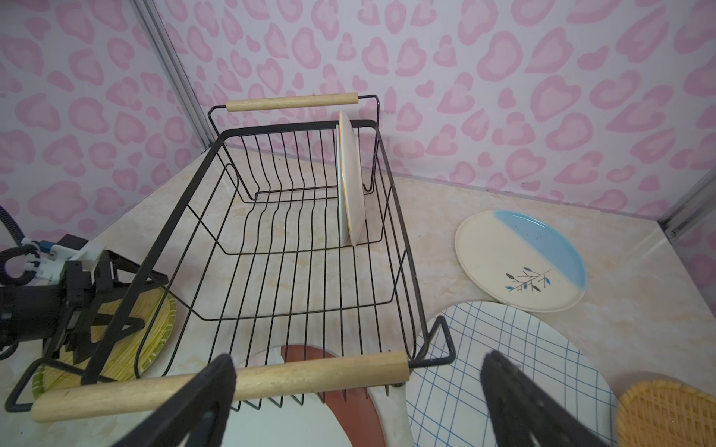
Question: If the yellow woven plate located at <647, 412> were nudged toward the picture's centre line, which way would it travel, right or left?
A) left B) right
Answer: A

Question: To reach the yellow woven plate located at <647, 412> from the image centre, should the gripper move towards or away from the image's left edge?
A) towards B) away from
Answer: B

